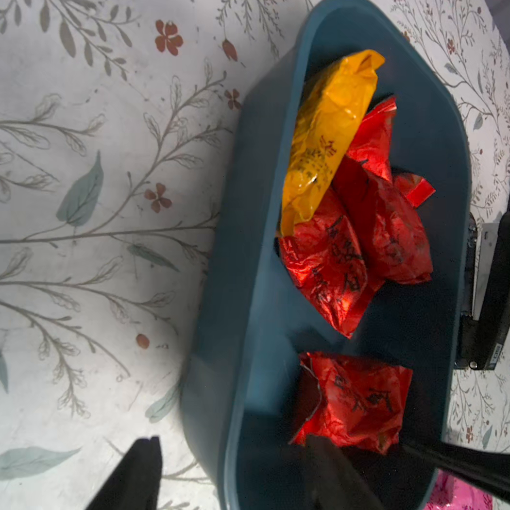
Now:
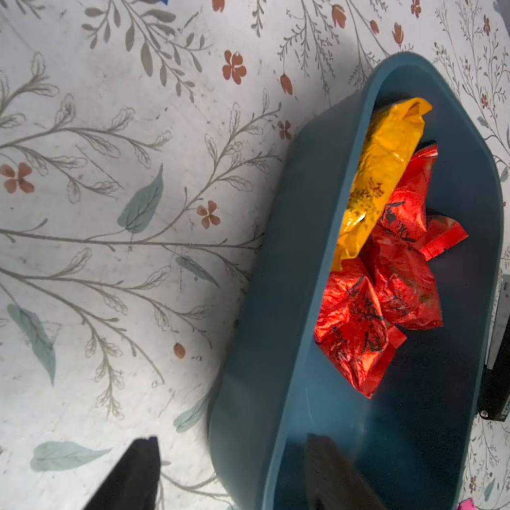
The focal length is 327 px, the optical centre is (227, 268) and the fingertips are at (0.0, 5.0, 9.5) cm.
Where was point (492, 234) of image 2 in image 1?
[461, 185]
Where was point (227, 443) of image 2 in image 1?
[198, 426]
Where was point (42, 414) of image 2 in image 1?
out of view
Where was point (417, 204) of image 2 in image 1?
[381, 160]
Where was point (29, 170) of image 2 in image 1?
out of view
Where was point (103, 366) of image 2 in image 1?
[61, 367]
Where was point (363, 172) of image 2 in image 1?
[313, 130]
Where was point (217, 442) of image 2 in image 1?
[191, 427]
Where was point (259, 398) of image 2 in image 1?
[220, 376]
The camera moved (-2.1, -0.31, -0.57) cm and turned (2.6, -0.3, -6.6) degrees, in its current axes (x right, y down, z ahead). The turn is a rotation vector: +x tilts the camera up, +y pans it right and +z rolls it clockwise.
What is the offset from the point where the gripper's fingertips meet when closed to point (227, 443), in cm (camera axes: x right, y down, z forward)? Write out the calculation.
In image 1: (198, 426)
Lens distortion: small
Corrected for the turn = (198, 426) rotated by (-2.6, 0.3, 6.6) degrees = (180, 440)
Disparity in x = 180 - 227 = -47 px
Pixels from centre = 180 - 227 = -47 px
Depth = (focal length · move right - pixels from centre · move ahead) / disparity = (327 · (-2.1) - (-47) · (-0.57)) / (-47) = (-686.7 - 26.79) / (-47) = -713.49 / (-47) = 15.2 cm
Right of the camera ≈ 0.0 cm
Down from the camera ≈ 7.6 cm
Offset = (right, down, depth) - fingertips = (0.0, 7.6, 15.2) - (0.0, 5.0, 9.5) = (0.0, 2.6, 5.7) cm
Is that point where the fingertips would close? no
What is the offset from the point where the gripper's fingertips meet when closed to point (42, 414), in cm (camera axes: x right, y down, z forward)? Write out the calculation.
In image 1: out of view, so can't triangulate
Estimated depth ≈ 13.6 cm
Right of the camera ≈ -7.7 cm
Down from the camera ≈ 5.7 cm
Offset = (right, down, depth) - fingertips = (-7.7, 5.7, 13.6) - (0.0, 5.0, 9.5) = (-7.7, 0.7, 4.1) cm
Is that point where the fingertips would close? no
